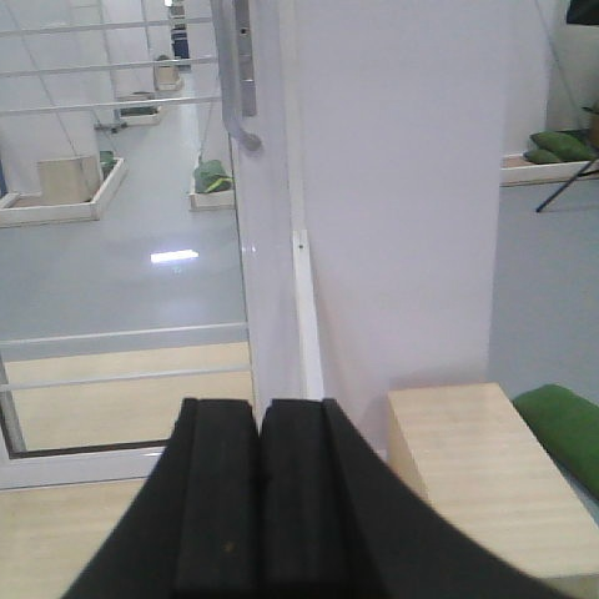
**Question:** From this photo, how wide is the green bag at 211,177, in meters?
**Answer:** 0.067 m

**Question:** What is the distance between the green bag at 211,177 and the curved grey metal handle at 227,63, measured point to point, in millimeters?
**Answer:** 227 mm

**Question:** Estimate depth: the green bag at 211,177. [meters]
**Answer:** 1.223 m

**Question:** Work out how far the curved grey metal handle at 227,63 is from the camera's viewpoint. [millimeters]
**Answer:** 1089 mm

